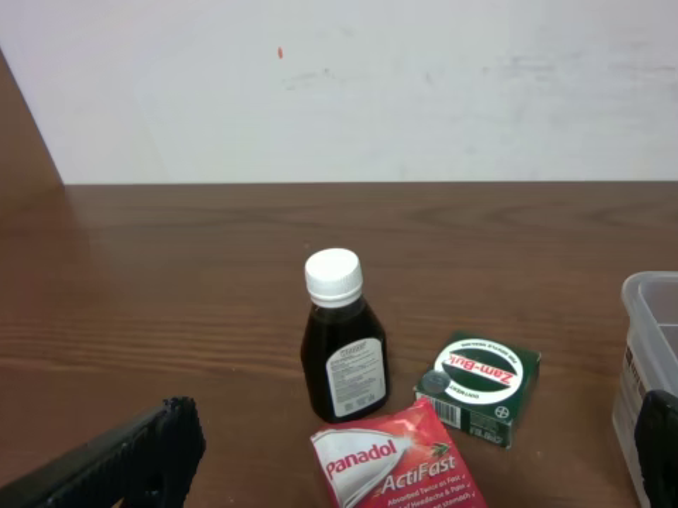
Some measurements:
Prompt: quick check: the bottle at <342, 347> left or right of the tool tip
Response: Left, judging by the image.

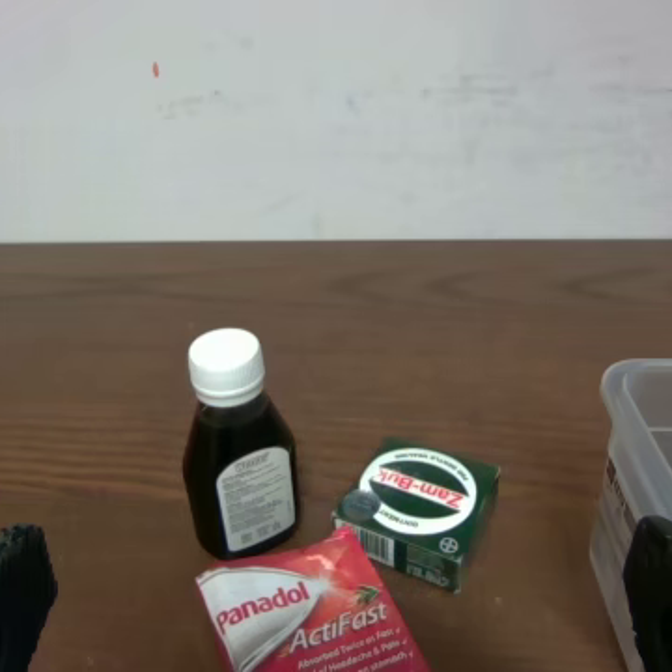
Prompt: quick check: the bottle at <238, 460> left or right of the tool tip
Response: Left, judging by the image.

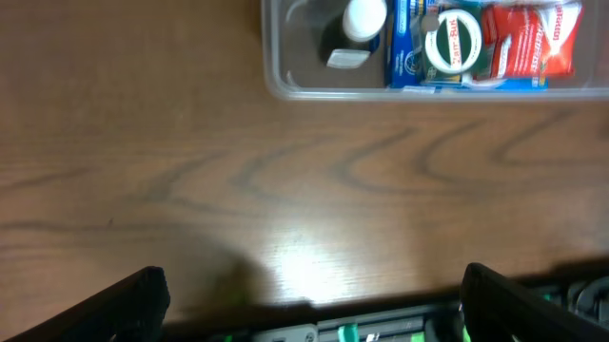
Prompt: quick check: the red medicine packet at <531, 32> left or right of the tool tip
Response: Right, judging by the image.

